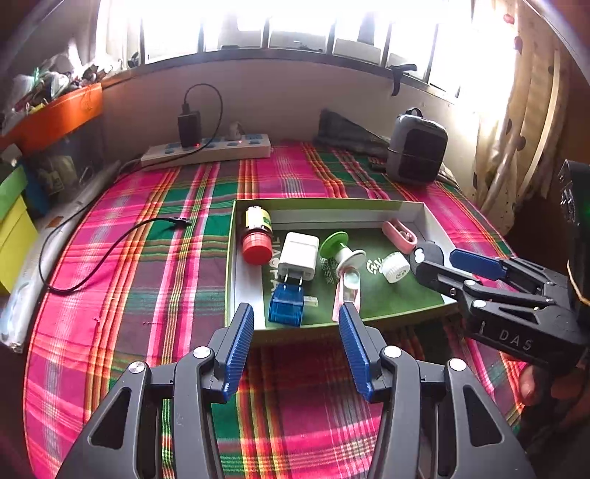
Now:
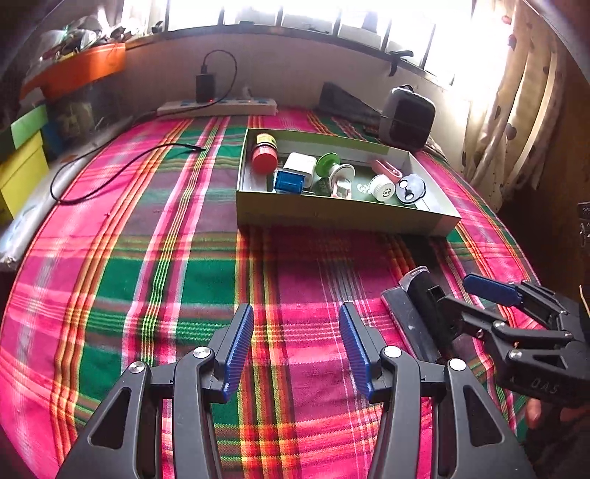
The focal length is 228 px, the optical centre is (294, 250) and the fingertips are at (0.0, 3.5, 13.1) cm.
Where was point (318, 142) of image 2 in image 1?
[320, 207]
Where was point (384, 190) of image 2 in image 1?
[398, 273]
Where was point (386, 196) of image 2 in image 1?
[400, 277]
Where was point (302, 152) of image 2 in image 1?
[301, 229]
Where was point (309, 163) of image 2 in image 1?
[311, 248]
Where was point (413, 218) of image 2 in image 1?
[428, 313]
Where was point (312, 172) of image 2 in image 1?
[314, 260]
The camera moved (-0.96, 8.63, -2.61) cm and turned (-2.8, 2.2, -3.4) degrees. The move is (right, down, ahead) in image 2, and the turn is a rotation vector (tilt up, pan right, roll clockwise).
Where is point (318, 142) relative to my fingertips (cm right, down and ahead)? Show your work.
Match in image 1: (320, 207)
Lens distortion: too large to triangulate
Depth by eye ≈ 28.0 cm
Right of the camera ≈ 3.2 cm
Down from the camera ≈ -14.6 cm
From the fingertips = (right, down, depth) − fingertips = (3.2, -14.6, 28.0) − (0.0, 3.5, 13.1) = (3.2, -18.1, 14.9) cm
Between the fingers? no
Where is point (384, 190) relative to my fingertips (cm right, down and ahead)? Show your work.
Match in image 1: (398, 273)
Lens distortion: too large to triangulate
Depth by eye ≈ 23.7 cm
Right of the camera ≈ 10.2 cm
Down from the camera ≈ -6.8 cm
From the fingertips = (right, down, depth) − fingertips = (10.2, -6.8, 23.7) − (0.0, 3.5, 13.1) = (10.2, -10.3, 10.6) cm
Between the fingers? no
